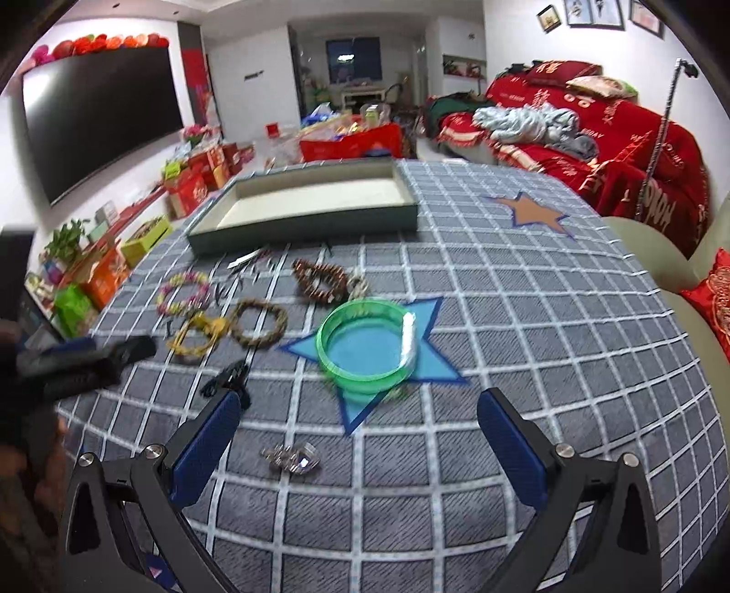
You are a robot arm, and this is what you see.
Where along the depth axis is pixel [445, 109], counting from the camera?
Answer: About 2.136 m from the camera.
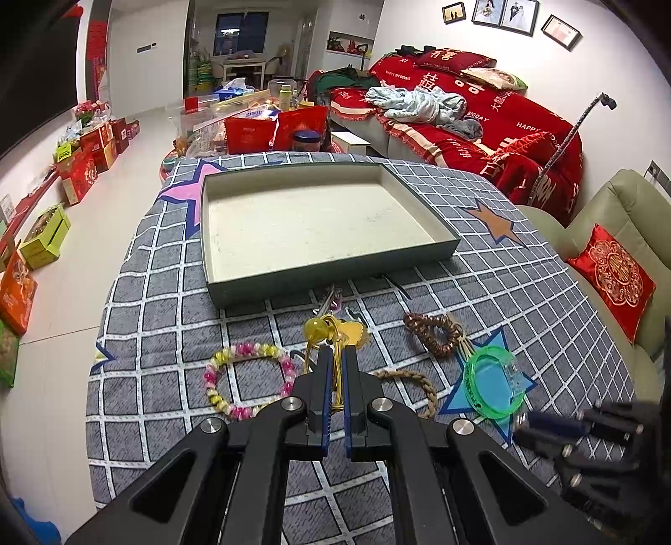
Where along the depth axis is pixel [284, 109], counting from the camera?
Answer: About 0.949 m from the camera.
